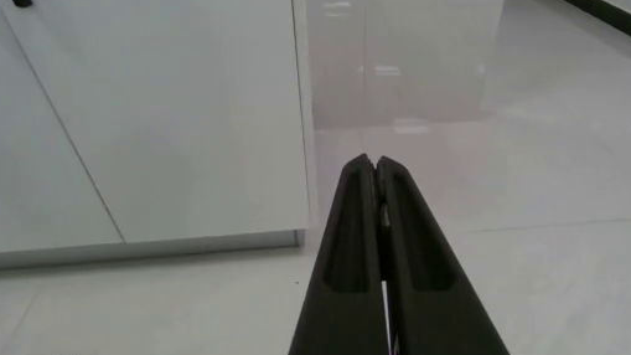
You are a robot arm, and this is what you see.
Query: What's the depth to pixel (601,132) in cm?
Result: 122.0
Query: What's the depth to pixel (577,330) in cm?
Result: 75.1
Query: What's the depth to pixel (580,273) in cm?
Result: 85.0
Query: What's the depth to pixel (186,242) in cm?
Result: 92.5
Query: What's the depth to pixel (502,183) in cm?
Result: 107.8
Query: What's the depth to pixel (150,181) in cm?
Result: 77.4
